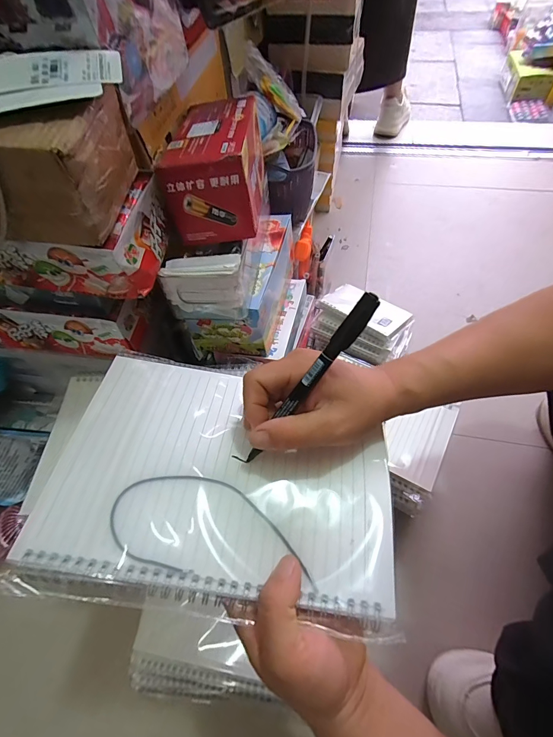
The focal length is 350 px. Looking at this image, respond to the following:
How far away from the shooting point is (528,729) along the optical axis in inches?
7.03

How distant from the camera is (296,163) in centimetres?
65.5

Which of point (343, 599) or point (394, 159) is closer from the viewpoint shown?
point (343, 599)

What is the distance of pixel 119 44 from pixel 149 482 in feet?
1.209

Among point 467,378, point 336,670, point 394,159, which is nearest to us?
point 336,670

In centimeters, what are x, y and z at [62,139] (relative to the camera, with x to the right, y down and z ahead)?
(-14.9, -16.0, 24.2)

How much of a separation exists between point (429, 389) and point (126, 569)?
0.248m

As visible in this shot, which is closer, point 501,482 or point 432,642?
point 432,642

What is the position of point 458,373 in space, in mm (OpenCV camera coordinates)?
(143, 4, 272)

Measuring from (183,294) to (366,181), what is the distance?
0.889 m

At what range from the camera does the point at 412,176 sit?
1026mm

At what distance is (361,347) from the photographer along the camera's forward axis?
2.049ft

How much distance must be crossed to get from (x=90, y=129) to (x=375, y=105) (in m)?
1.165

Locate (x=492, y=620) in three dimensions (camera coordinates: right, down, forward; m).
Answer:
(0.302, 0.351, 0.485)

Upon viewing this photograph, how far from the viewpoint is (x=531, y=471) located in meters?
0.579

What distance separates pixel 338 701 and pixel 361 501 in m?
0.115

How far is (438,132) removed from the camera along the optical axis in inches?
44.47

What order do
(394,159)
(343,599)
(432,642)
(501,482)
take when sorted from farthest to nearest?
1. (394,159)
2. (501,482)
3. (432,642)
4. (343,599)

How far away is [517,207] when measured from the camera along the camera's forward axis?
0.937 metres

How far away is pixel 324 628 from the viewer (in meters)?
0.218

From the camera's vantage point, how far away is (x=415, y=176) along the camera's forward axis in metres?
1.023

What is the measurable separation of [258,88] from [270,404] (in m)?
0.586

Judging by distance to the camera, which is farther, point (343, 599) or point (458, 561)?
point (458, 561)
